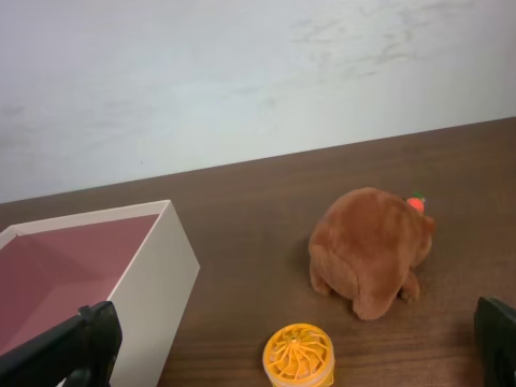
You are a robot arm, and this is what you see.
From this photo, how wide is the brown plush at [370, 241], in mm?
The real-world width of the brown plush at [370, 241] is close to 101mm.

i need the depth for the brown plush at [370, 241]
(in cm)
The brown plush at [370, 241] sits 27.6cm from the camera.

